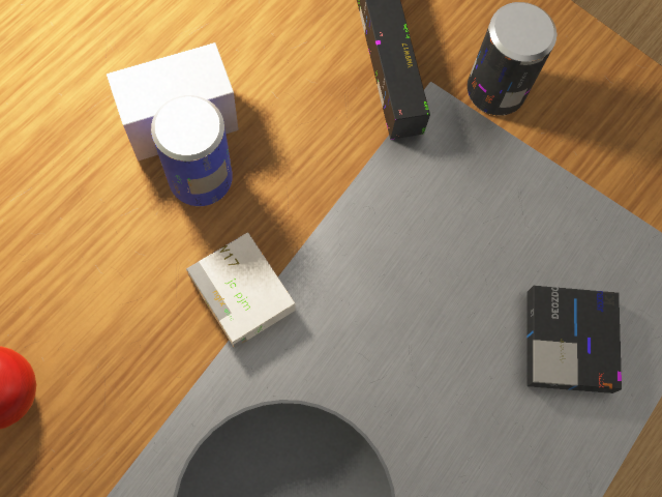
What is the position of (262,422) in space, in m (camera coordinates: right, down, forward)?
(-0.063, 0.160, 0.797)

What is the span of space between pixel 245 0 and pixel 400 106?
229mm

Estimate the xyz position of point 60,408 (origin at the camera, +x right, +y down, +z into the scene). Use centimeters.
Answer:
(-25.6, 15.1, 82.5)

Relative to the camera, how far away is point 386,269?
881 mm

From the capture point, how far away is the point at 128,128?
2.749ft

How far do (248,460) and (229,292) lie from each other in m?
0.158

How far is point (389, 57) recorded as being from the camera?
2.969 ft

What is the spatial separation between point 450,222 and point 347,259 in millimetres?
116

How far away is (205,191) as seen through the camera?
85.5 cm

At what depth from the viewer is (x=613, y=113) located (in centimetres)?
95.0

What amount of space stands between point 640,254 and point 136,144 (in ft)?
1.735

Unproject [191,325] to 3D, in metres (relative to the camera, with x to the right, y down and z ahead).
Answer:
(-0.137, 0.076, 0.855)

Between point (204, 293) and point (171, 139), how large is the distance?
15.3 centimetres

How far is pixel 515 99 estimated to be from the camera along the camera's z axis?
90.7 centimetres

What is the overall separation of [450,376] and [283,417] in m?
0.171

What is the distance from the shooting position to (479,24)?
0.978 m

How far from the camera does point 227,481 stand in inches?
31.46

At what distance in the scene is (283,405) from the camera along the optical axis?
783 mm
